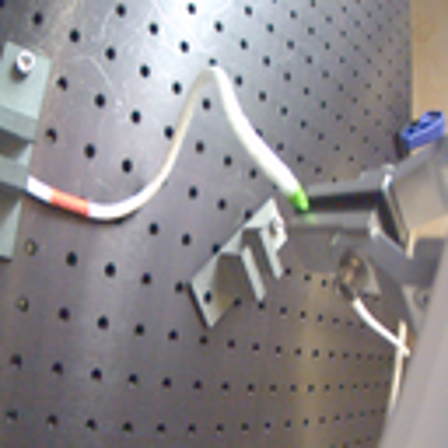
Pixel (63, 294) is 0.0 centimetres above the table.
